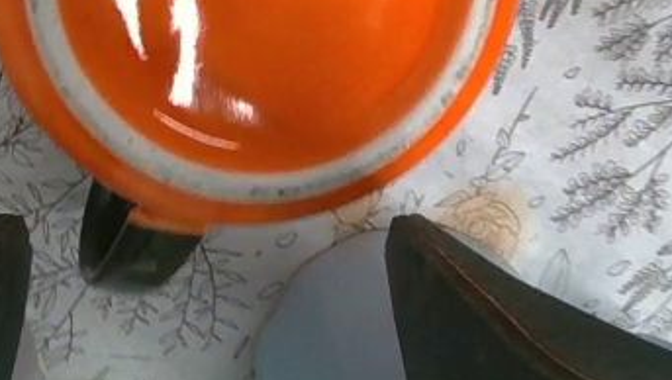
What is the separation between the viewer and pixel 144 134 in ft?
0.397

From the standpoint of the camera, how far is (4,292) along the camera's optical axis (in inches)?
4.97

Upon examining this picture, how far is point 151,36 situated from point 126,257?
0.213 feet

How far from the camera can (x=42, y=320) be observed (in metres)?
0.220

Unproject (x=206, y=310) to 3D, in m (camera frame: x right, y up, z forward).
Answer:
(-0.036, -0.033, 0.232)

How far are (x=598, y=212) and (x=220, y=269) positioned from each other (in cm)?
11.0

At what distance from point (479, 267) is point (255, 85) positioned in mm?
41

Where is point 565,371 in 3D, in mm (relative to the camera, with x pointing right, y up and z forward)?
(21, -17, 84)

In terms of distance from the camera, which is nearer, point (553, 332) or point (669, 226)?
point (553, 332)

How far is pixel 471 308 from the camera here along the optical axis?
4.19 inches

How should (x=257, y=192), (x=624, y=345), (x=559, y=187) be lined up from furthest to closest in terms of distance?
(x=559, y=187)
(x=257, y=192)
(x=624, y=345)

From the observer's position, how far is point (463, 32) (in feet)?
0.422

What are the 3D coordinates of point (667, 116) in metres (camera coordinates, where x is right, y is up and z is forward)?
(0.092, 0.021, 0.249)

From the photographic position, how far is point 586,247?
0.258 metres

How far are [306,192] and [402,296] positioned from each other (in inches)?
1.01

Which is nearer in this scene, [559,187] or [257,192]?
[257,192]

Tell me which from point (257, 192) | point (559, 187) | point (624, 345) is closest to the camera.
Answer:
point (624, 345)

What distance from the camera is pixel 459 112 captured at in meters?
0.135

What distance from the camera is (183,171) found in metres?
0.125

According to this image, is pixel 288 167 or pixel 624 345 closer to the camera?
pixel 624 345

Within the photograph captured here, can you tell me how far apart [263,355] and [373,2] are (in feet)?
0.439

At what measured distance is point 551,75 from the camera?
23.4 cm

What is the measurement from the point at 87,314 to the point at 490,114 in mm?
121
